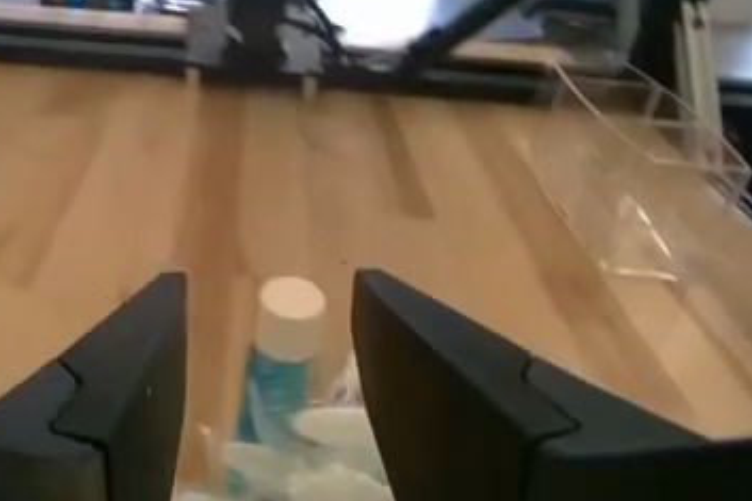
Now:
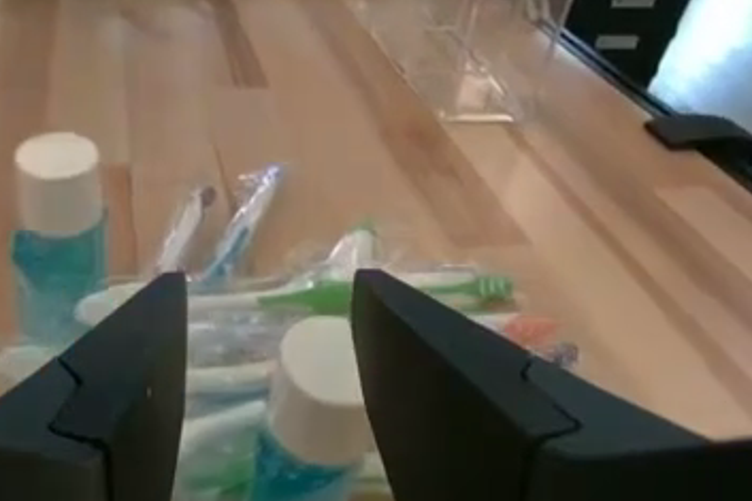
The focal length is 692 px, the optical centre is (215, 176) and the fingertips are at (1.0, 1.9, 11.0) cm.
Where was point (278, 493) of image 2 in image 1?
out of view
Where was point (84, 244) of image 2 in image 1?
[302, 368]
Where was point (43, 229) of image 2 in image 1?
[272, 351]
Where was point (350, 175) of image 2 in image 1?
[510, 316]
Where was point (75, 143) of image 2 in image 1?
[302, 285]
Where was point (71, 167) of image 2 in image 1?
[304, 309]
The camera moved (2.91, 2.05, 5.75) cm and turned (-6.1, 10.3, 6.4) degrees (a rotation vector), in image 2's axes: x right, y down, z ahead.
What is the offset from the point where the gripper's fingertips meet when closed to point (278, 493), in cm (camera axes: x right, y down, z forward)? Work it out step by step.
In image 1: out of view, so can't triangulate
Depth ≈ 14.3 cm
Right of the camera = (x − centre x) × depth ÷ focal length = (278 − 215) × 14.3 ÷ 692 = 1.3 cm
Down from the camera = (y − centre y) × depth ÷ focal length = (493 − 176) × 14.3 ÷ 692 = 6.6 cm
From the fingertips = (right, down, depth) − fingertips = (1.3, 6.6, 14.3) − (1.0, 1.9, 11.0) = (0.3, 4.7, 3.3) cm
Between the fingers? no
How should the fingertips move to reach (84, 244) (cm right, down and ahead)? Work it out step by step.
In image 1: (302, 368)
Lens distortion: small
With the camera's turn undone = (302, 368) rotated by (6.1, -10.3, -6.4) degrees = (193, 286)
Disparity in x = 193 − 84 = 109 px
Pixels from centre = 193 − 215 = -22 px
Depth = (focal length × move right − pixels from centre × move ahead) ÷ disparity = (692 × 2.91 − (-22) × 5.75) ÷ 109 = (2013.72 − (-126.5)) ÷ 109 = 2140.22 ÷ 109 = 19.6 cm
Right of the camera = (x − centre x) × depth ÷ focal length = (84 − 215) × 19.6 ÷ 692 = -3.7 cm
Down from the camera = (y − centre y) × depth ÷ focal length = (244 − 176) × 19.6 ÷ 692 = 1.9 cm
From the fingertips = (right, down, depth) − fingertips = (-3.7, 1.9, 19.6) − (1.0, 1.9, 11.0) = (-4.7, 0.0, 8.6) cm
Between the fingers? no
